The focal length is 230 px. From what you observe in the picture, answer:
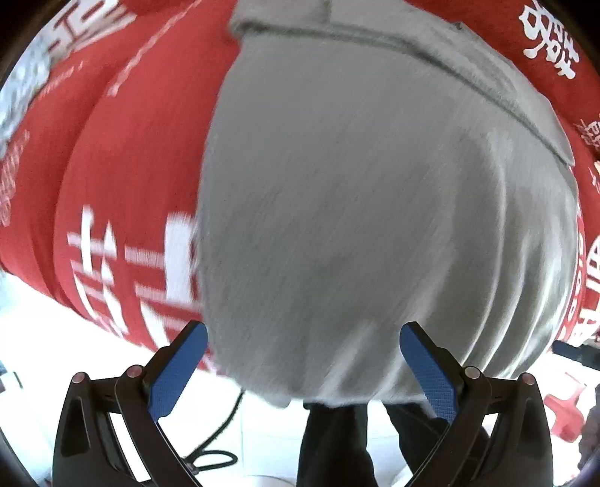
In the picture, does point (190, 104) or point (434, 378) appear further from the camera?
point (190, 104)

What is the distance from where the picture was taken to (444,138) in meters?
0.12

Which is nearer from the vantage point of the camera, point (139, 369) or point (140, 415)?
point (140, 415)

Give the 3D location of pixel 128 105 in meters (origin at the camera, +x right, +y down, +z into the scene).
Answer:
(-0.170, -0.147, 0.149)

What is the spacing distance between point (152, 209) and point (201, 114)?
0.09 meters

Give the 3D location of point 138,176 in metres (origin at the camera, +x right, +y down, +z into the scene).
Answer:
(-0.140, -0.068, 0.160)

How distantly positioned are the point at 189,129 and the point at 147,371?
16.5cm

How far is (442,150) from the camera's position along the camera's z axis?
0.12 meters

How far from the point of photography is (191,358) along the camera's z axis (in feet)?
0.30

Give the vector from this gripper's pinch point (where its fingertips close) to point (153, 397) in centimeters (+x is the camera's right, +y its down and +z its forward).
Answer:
(-4.8, 1.3, -7.6)

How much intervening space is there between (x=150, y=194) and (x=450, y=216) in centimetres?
22.8

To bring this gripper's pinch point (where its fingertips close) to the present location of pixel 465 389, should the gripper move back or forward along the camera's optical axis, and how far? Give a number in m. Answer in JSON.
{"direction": "back", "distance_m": 0.077}

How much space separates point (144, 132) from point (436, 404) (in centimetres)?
27.2

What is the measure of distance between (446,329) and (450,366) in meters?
0.10

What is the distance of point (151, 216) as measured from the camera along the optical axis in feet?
0.53

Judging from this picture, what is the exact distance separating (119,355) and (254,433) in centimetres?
73.8

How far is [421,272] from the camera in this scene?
136 mm

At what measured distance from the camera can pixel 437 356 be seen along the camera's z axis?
74 mm

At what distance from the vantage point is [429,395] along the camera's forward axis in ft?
0.23

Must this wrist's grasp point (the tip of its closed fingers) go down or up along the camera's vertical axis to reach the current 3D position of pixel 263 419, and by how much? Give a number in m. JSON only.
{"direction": "down", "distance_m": 0.709}

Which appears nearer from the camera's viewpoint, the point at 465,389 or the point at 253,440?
the point at 465,389

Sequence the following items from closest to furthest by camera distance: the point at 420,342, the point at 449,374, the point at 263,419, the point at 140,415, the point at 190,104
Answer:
the point at 140,415, the point at 449,374, the point at 420,342, the point at 190,104, the point at 263,419

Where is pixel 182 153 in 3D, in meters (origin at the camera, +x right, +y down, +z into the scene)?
(-0.091, -0.077, 0.152)

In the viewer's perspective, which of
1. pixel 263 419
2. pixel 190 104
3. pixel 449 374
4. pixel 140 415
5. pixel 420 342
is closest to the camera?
pixel 140 415

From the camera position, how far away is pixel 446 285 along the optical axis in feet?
0.46

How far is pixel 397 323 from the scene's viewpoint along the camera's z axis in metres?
0.14

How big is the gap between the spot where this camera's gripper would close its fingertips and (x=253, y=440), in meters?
1.18
